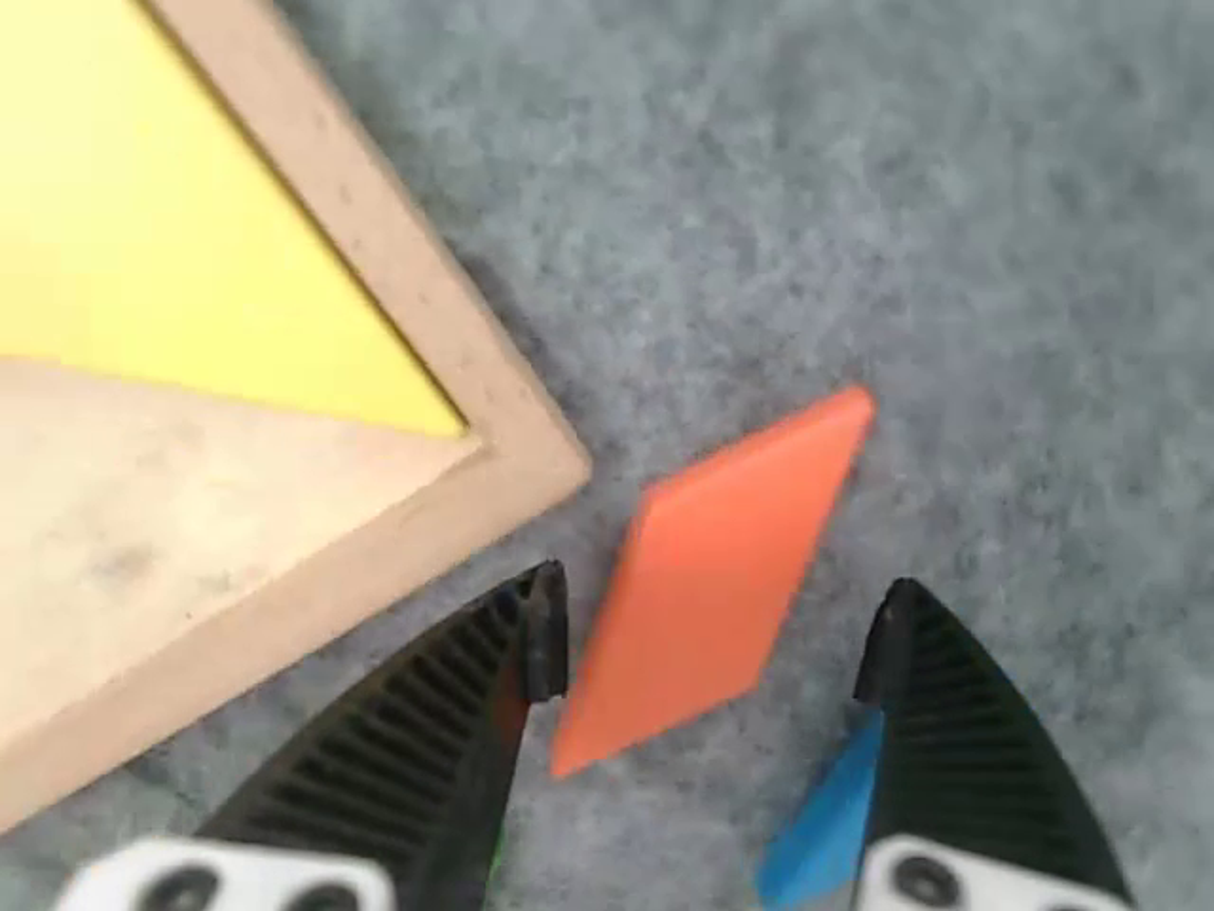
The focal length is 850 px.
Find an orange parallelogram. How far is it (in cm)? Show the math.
Position in the image: (710, 570)
Endpoints: (625, 544), (786, 616)
Apparent size = √((786 - 625)² + (616 - 544)²) = 176 px
Real size ≈ 2.7 cm
Depth = focal length × real size / apparent size = 850 × 2.7 / 176 = 13.0 cm
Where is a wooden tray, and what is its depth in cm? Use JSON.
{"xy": [380, 549], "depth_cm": 11.9}
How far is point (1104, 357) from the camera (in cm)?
12.9
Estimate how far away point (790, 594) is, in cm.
12.7
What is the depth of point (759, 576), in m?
0.12
